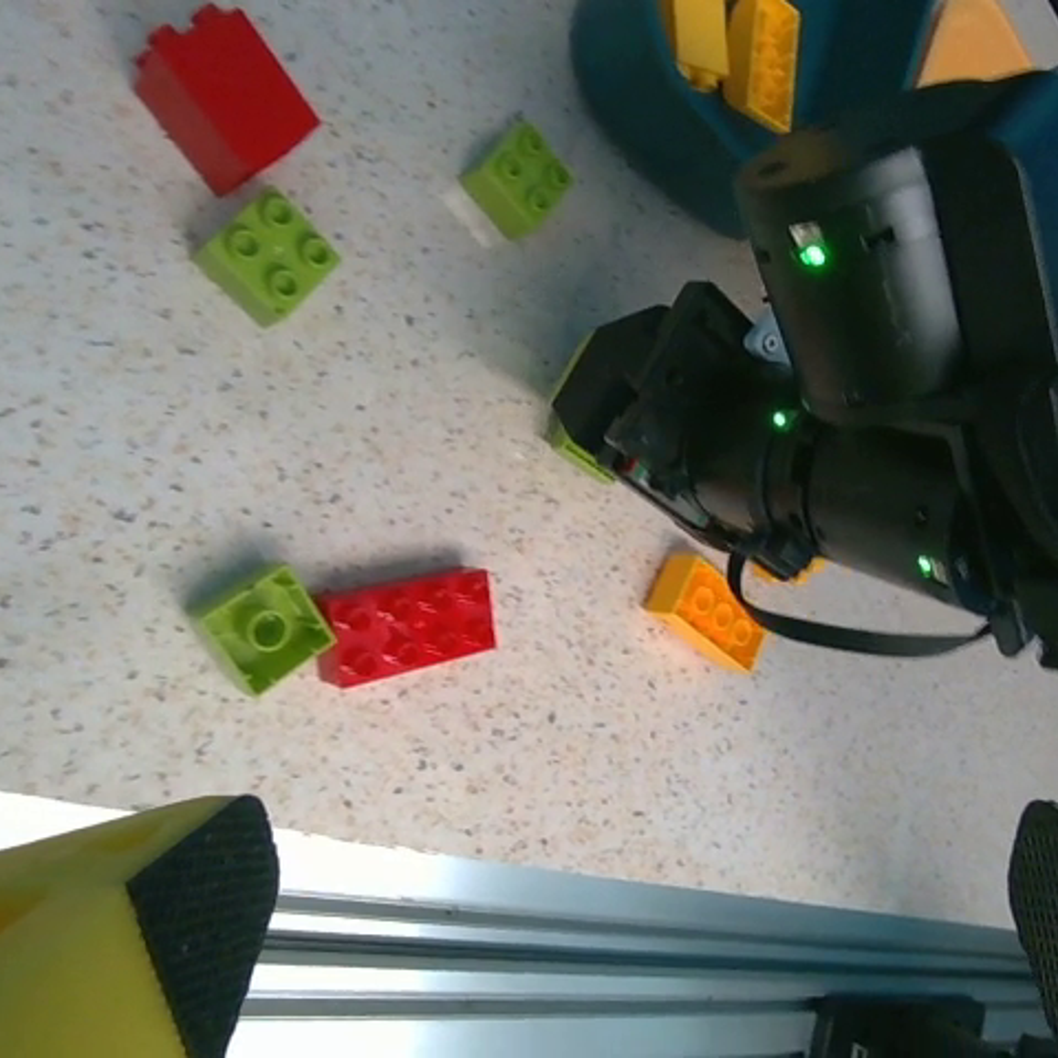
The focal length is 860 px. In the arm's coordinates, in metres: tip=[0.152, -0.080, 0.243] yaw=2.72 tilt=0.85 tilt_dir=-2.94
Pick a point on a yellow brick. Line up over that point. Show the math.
Yellow brick: pixel (691, 596)
Spot straight below the gripper: (141, 626)
Error right in the picture ≈ 0.223 m
Error up in the picture ≈ -0.003 m
Picture right, in the arm's axes = (cos(yaw), sin(yaw)) = (cos(2.72), sin(2.72)) = (-0.912, 0.409)
Picture up, in the arm's axes = (-sin(yaw), cos(yaw)) = (-0.409, -0.912)
Move = error right × picture right + error up × picture up = 0.223 × (-0.912, 0.409) + (-0.003) × (-0.409, -0.912) = (-0.202, 0.094) m
Target = tip + move = (0.152, -0.080) + (-0.202, 0.094) = (-0.050, 0.014) m
Length of the move = √((-0.202)² + 0.094²) = 0.223 m
Lined up to begin with (within 0.02 m)? 0.223 ≥ 0.02, so no
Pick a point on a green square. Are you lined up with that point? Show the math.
Green square: pixel (270, 258)
Spot straight below the gripper: (141, 626)
Error right in the picture ≈ 0.034 m
Error up in the picture ≈ 0.117 m
Picture right, in the arm's axes = (cos(yaw), sin(yaw)) = (cos(2.72), sin(2.72)) = (-0.912, 0.409)
Picture up, in the arm's axes = (-sin(yaw), cos(yaw)) = (-0.409, -0.912)
Move = error right × picture right + error up × picture up = 0.034 × (-0.912, 0.409) + 0.117 × (-0.409, -0.912) = (-0.079, -0.093) m
Target = tip + move = (0.152, -0.080) + (-0.079, -0.093) = (0.073, -0.173) m
Length of the move = √((-0.079)² + (-0.093)²) = 0.122 m
Lined up (within 0.02 m)? 0.122 ≥ 0.02, so no
